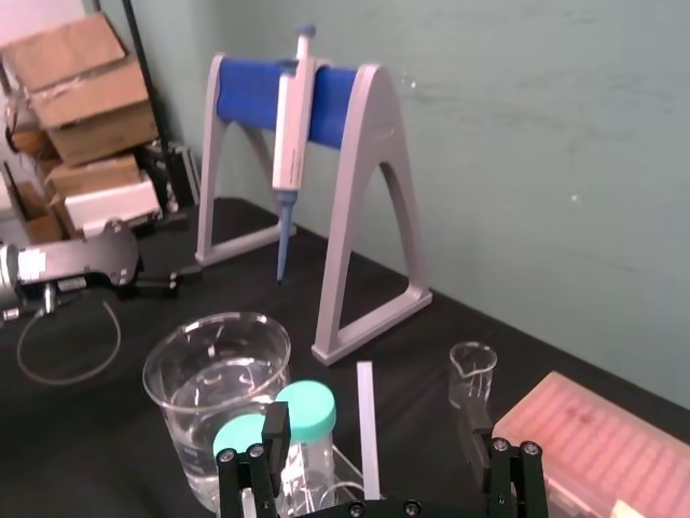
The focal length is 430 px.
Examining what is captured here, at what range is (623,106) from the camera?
53.7cm

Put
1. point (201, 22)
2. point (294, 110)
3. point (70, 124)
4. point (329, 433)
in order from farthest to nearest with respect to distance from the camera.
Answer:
point (70, 124) > point (201, 22) > point (294, 110) > point (329, 433)

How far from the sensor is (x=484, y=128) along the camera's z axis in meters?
0.69

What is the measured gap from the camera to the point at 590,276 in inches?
25.82

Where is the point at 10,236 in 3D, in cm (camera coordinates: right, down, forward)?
(-93.3, -8.0, 115.7)

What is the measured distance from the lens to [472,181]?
0.75 m

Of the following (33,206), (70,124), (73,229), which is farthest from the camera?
(33,206)

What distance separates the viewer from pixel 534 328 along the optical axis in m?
0.78

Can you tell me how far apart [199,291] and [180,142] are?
136.0 centimetres

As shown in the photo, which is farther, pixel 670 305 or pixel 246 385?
pixel 670 305

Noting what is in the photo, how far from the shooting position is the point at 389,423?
37.1 cm

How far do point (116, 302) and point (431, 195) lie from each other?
573mm

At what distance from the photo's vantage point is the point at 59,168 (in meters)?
1.61

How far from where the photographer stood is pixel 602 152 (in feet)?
1.89

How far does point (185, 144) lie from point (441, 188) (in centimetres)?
125.1

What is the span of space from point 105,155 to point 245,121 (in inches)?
56.34

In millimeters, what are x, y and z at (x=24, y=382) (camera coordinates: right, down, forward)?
(-335, 120, 433)

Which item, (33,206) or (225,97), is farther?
(33,206)

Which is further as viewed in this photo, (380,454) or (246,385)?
(380,454)

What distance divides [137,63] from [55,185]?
541mm

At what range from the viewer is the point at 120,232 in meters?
0.41

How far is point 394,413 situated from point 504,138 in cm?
49.2

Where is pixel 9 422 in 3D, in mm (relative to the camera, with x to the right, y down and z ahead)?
(-314, 145, 389)
